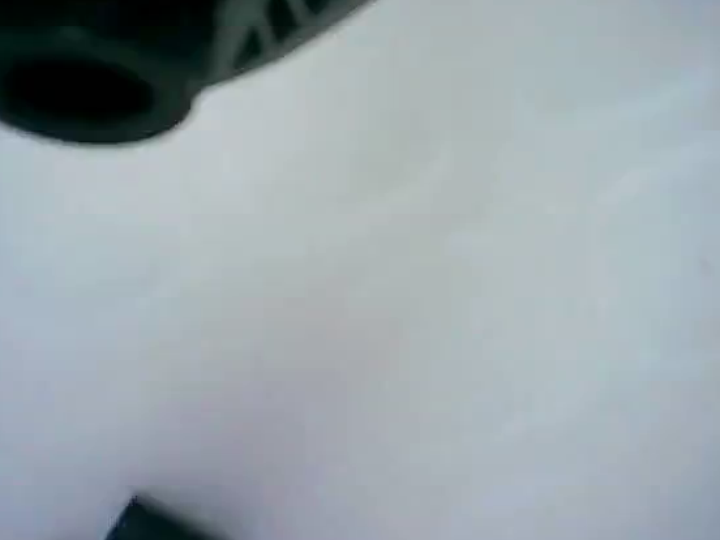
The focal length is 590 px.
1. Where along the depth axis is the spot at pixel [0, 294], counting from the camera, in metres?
That's 0.296m.
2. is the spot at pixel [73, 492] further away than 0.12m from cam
yes
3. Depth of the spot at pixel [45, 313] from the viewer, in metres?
Estimated at 0.299m.
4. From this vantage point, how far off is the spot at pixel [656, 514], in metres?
0.338m from the camera.
